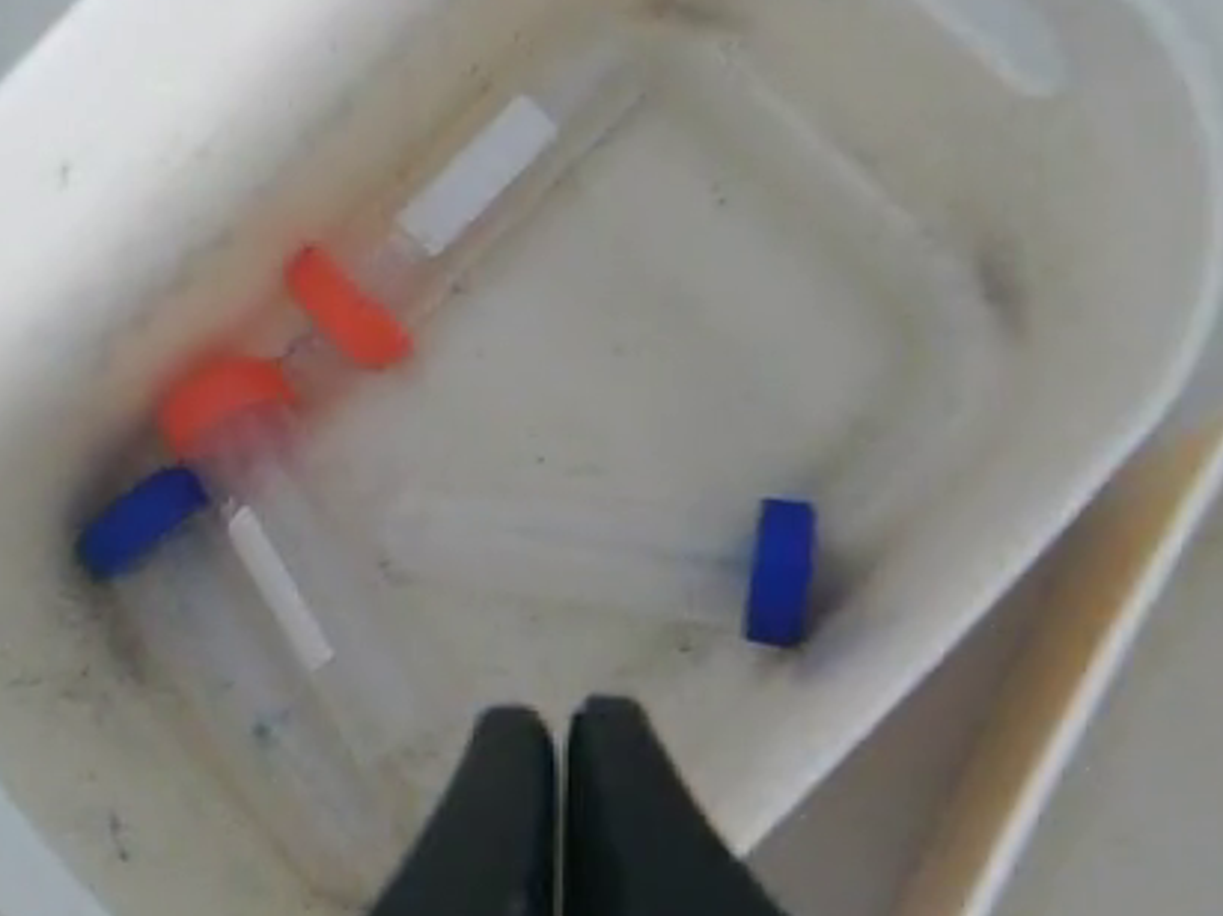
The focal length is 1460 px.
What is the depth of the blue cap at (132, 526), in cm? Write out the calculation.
True size ≈ 3.6 cm
Opposite edges: (85, 568), (193, 474)
Size in the image = √((193 − 85)² + (568 − 474)²) = 143 px
Depth = focal length × true size / size in the image = 1460 × 3.6 / 143 = 36.8 cm
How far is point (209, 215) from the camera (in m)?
0.331
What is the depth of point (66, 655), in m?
0.366
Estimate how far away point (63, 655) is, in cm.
36.5
